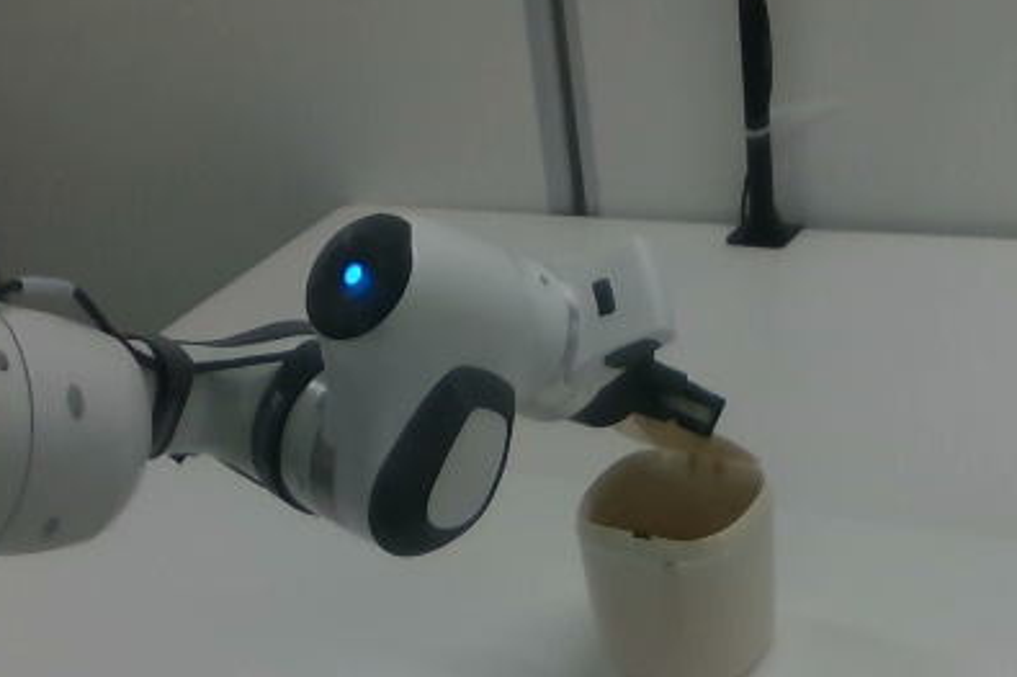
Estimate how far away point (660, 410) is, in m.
0.97
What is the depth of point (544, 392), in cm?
88.4
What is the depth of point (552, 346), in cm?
86.6
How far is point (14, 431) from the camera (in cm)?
63.1
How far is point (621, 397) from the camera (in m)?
0.94
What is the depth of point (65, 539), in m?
0.68
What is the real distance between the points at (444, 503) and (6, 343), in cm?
26.2
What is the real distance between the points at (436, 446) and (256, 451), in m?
0.12
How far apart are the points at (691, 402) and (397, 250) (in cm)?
25.9
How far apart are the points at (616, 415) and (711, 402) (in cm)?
6.4
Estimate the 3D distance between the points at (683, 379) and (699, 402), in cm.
3.3
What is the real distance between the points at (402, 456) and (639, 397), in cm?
19.7
